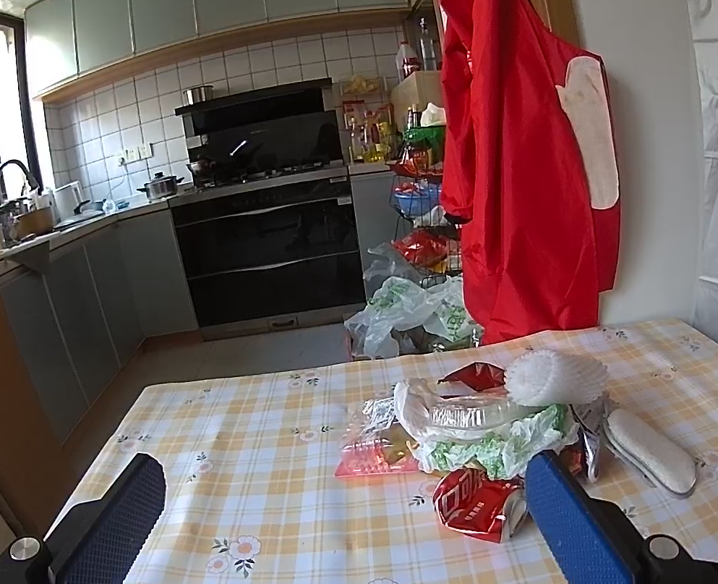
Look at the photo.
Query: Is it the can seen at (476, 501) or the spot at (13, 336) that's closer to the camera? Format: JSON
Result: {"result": "can seen at (476, 501)"}
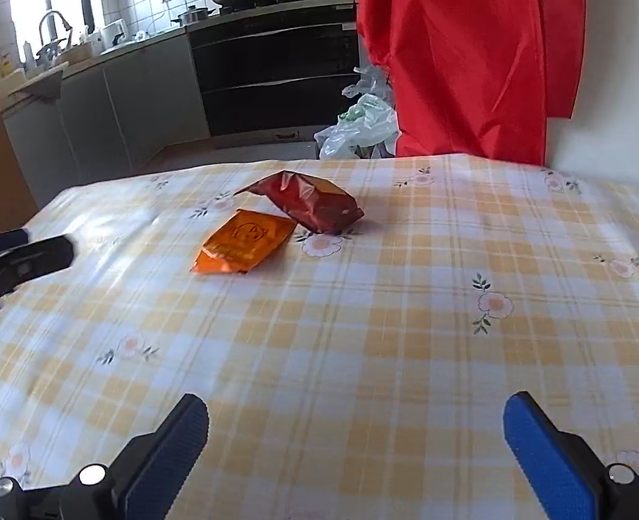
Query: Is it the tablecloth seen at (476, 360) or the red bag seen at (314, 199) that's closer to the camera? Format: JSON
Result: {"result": "tablecloth"}
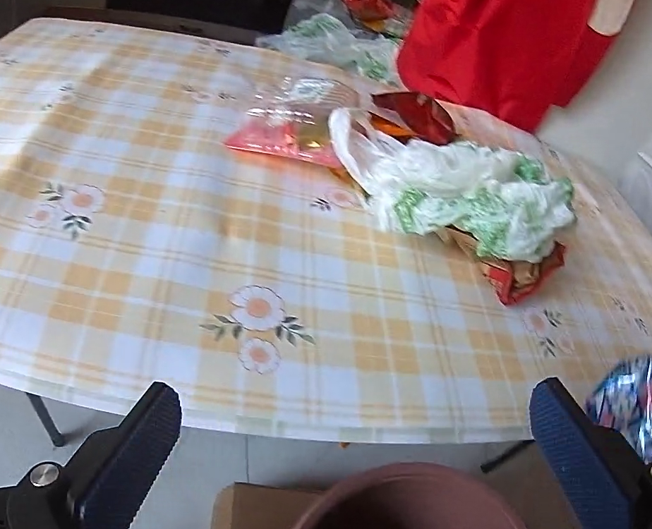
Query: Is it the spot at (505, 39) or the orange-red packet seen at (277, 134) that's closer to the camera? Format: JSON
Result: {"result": "orange-red packet seen at (277, 134)"}
